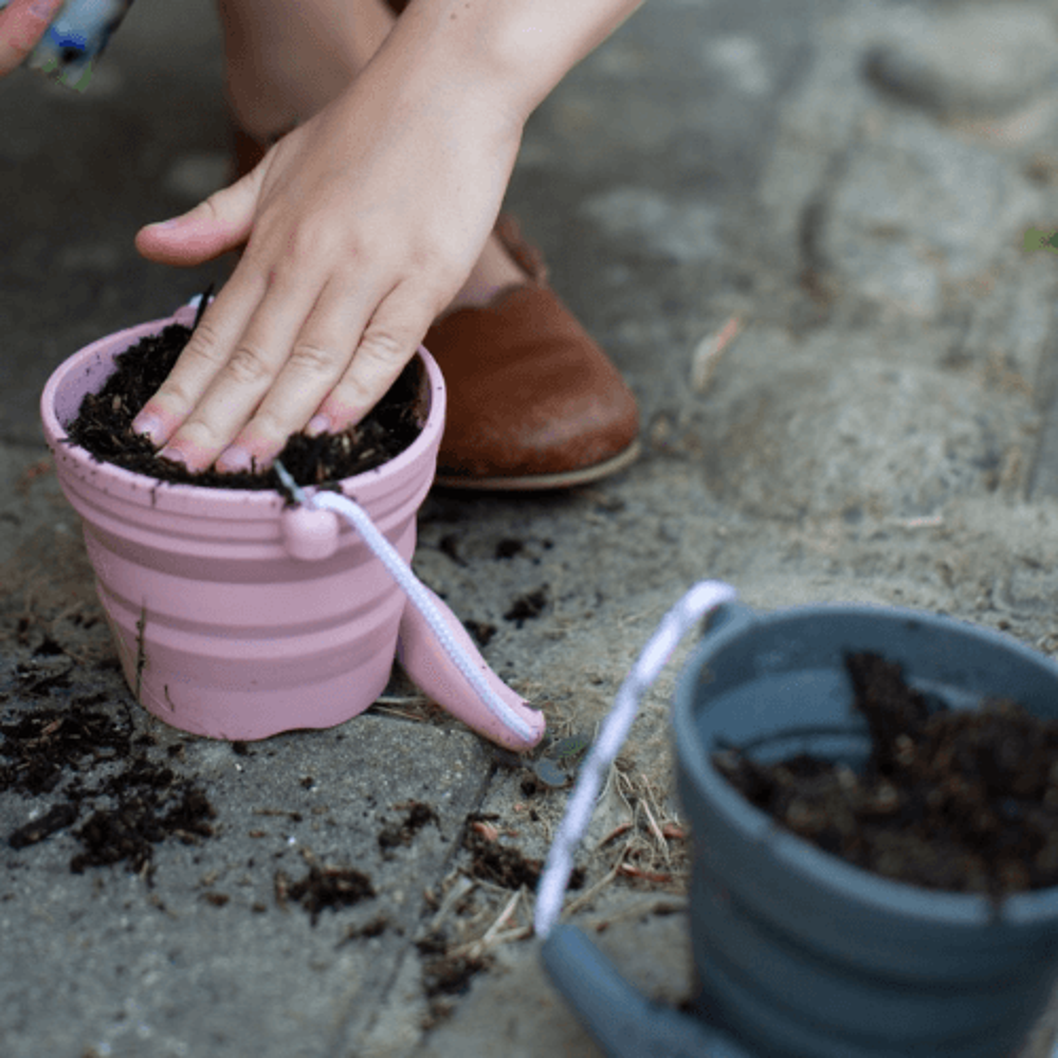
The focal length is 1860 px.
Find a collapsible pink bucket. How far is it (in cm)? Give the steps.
Pixel: (250, 580)
Edge pixels: (47, 441), (538, 737)
Span in pixels = √((538 − 47)² + (737 − 441)²) = 573 px
Physical span ≈ 17.8 cm
Distance from the camera = focal length × physical span / span in pixels = 1860 × 17.8 / 573 = 57.8 cm
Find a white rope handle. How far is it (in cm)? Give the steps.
Pixel: (614, 741)
Edge pixels: (534, 923), (703, 580)
Span in pixels = √((703 − 534)² + (923 − 580)²) = 382 px
Physical span ≈ 10.2 cm
Distance from the camera = focal length × physical span / span in pixels = 1860 × 10.2 / 382 = 49.7 cm
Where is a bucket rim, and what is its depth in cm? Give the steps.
Pixel: (197, 491)
Edge pixels: (45, 428), (430, 453)
Span in pixels = √((430 − 45)² + (453 − 428)²) = 386 px
Physical span ≈ 11.4 cm
Distance from the camera = focal length × physical span / span in pixels = 1860 × 11.4 / 386 = 54.9 cm
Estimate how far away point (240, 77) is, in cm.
74.8
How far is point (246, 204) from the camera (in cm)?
62.2
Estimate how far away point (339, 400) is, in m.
0.583
